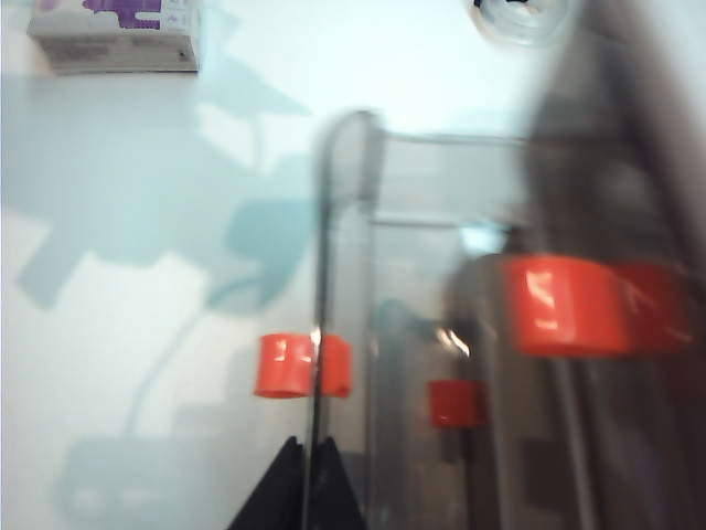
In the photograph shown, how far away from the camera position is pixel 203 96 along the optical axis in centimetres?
26.2

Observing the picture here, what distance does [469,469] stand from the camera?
196 millimetres

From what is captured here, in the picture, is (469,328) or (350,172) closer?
(469,328)

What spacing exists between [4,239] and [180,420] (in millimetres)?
114

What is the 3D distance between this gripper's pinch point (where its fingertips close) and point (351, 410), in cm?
10.9

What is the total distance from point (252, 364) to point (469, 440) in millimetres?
93

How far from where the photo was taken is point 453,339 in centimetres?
21.8

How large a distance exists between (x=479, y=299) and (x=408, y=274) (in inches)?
1.32

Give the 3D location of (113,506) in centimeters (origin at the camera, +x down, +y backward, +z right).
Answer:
(8.8, -18.2, -8.9)

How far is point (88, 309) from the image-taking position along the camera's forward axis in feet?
0.69

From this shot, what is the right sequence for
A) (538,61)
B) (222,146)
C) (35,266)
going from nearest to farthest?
(35,266) → (222,146) → (538,61)

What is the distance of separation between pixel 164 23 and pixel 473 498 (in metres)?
0.25

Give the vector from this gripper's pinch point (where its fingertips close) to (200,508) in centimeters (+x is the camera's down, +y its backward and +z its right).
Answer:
(5.2, -8.8, -4.9)

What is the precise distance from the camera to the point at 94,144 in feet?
0.80

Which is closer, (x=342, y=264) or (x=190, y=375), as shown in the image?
(x=190, y=375)

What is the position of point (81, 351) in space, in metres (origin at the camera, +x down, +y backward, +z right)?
(0.036, -0.204, -0.112)

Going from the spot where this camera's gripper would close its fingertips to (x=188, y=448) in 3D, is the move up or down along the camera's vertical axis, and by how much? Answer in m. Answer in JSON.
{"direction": "down", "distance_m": 0.033}

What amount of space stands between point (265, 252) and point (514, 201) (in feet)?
0.41

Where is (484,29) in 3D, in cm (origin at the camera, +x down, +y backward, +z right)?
(-13.9, -30.0, 7.5)

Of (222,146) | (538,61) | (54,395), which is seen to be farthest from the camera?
(538,61)

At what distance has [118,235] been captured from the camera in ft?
0.74

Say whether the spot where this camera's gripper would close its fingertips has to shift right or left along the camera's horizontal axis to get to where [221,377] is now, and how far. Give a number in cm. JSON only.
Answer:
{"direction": "left", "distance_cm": 4.7}

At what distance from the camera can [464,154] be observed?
260mm

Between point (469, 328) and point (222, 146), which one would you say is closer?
point (469, 328)

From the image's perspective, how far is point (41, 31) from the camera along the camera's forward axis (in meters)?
0.23

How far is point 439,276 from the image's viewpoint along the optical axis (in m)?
0.23

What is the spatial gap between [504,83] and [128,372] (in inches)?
9.47
